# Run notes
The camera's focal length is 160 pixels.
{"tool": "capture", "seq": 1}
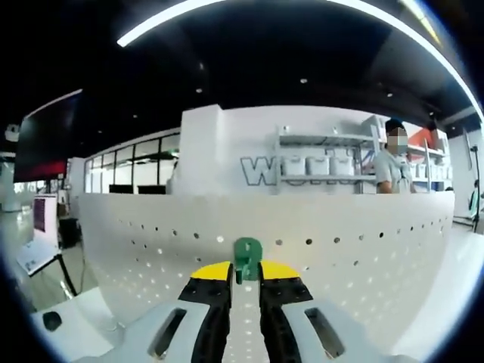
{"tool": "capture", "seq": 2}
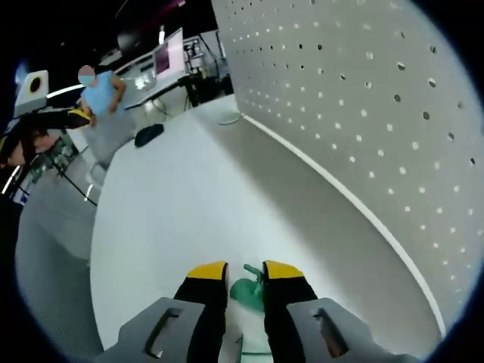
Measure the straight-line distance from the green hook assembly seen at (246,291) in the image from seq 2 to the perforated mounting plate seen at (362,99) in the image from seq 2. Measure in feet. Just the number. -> 0.6
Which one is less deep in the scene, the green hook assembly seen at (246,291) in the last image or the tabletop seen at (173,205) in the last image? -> green hook assembly
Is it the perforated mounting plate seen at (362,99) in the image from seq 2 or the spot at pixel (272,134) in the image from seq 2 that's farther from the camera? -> spot at pixel (272,134) in the image from seq 2
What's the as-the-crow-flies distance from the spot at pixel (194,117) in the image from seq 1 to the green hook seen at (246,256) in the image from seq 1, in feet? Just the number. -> 9.6
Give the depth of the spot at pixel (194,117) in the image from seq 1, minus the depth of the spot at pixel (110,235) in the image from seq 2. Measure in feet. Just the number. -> 7.9
